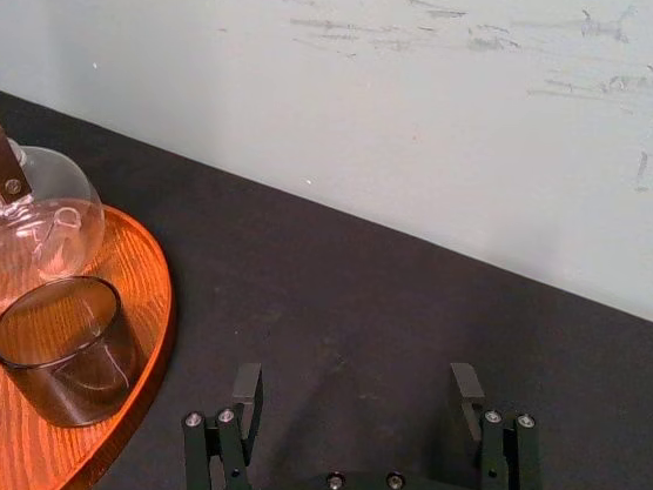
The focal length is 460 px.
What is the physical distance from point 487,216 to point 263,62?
23.1 cm

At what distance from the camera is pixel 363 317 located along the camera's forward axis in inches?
13.26

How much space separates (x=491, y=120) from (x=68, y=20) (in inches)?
18.87

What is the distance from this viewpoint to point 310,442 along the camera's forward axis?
0.265 m

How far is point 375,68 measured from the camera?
13.66 inches

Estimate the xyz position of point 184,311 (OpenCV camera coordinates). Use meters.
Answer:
(-0.104, 0.049, 0.344)

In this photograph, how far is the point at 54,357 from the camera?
284 millimetres

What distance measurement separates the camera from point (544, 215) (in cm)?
33.7

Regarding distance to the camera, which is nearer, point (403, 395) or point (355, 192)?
point (403, 395)

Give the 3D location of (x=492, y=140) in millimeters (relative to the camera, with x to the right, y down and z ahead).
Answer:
(120, -76, 328)

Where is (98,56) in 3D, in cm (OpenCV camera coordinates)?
(-25.9, -21.3, 52.5)

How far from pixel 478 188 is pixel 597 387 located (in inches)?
6.27

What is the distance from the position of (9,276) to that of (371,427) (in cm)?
25.7

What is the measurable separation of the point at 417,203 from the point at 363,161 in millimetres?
59

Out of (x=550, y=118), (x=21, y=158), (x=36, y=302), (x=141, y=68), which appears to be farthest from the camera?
(x=141, y=68)

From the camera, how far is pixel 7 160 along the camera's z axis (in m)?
0.286

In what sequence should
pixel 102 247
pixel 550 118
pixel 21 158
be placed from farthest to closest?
pixel 102 247 → pixel 21 158 → pixel 550 118

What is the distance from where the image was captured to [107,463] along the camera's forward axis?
254 millimetres

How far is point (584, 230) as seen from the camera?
12.89 inches

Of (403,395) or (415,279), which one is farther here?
(415,279)

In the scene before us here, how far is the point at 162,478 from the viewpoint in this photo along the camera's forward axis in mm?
251

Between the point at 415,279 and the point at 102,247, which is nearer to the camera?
the point at 415,279

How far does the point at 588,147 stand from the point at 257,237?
0.872ft
